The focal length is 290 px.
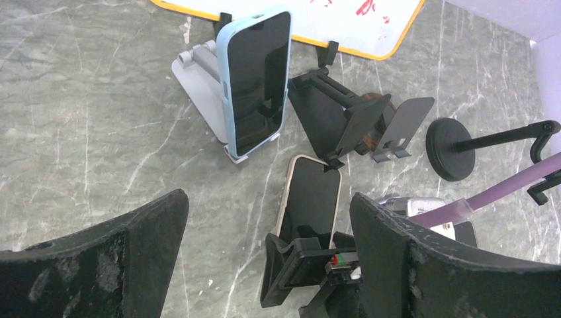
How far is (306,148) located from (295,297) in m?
0.184

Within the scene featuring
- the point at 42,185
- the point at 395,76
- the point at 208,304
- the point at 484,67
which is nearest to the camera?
the point at 42,185

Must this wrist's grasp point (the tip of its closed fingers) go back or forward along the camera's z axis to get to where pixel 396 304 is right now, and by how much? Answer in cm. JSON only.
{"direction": "back", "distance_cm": 6.2}

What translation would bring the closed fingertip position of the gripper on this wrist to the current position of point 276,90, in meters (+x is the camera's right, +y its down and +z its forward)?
(0.003, -0.089, 0.142)

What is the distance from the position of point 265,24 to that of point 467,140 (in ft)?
1.369

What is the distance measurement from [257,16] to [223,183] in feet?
0.592

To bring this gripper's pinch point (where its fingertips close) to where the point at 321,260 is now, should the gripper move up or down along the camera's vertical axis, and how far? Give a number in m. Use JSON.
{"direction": "down", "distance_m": 0.061}

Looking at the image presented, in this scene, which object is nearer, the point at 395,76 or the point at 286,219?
the point at 286,219

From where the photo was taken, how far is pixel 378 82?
46.0cm

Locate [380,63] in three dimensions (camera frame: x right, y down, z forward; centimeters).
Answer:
(16.6, -16.0, 47.0)

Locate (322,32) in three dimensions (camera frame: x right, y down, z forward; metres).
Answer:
(0.057, -0.170, 0.377)

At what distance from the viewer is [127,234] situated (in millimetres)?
89

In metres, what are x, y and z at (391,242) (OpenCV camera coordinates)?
(0.036, 0.026, 0.091)

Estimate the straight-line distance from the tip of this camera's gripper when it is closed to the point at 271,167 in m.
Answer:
0.206

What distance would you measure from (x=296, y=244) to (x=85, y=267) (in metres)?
0.166

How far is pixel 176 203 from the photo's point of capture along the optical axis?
131mm

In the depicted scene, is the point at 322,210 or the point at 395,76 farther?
the point at 395,76

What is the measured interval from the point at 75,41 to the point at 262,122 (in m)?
0.206

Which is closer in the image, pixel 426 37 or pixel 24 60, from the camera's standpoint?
pixel 24 60

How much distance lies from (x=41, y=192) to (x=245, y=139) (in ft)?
0.630

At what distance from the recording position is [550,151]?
0.667m

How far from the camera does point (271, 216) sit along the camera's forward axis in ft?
1.127

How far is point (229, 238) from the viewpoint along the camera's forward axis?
1.044ft

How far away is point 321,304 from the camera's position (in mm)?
240

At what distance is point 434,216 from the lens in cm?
16.7

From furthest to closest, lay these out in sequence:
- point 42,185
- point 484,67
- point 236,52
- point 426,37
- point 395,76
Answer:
point 484,67, point 426,37, point 395,76, point 42,185, point 236,52

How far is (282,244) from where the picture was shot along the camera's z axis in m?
0.282
